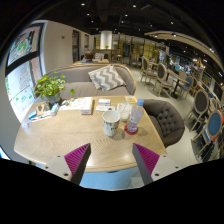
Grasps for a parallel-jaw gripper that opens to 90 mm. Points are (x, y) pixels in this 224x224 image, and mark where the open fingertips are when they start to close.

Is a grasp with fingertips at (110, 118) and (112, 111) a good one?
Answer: Yes

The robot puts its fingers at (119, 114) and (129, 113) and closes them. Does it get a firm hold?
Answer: No

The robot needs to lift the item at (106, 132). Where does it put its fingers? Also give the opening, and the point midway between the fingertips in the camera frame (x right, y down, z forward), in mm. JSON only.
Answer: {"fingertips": [[102, 124], [120, 123]], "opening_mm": 90, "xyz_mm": [-5, 64, 431]}

